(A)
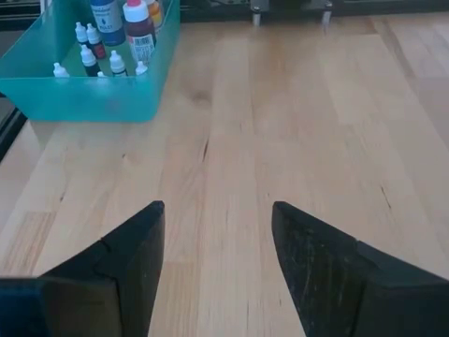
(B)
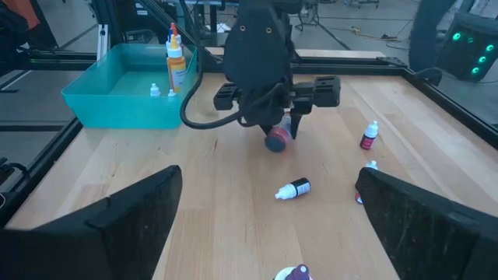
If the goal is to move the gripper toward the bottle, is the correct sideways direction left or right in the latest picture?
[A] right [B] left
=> A
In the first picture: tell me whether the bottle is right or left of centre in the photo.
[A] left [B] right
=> A
